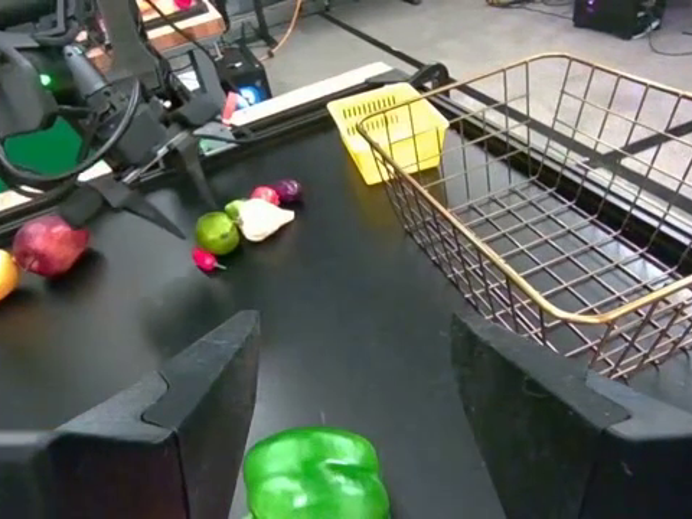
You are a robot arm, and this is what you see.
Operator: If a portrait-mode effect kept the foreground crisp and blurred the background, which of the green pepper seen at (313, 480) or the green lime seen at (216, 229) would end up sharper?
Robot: The green pepper
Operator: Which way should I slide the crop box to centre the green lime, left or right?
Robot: Left
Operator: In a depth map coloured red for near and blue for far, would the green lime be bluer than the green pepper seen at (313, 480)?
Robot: Yes
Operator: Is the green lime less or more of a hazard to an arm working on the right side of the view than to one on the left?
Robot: Less
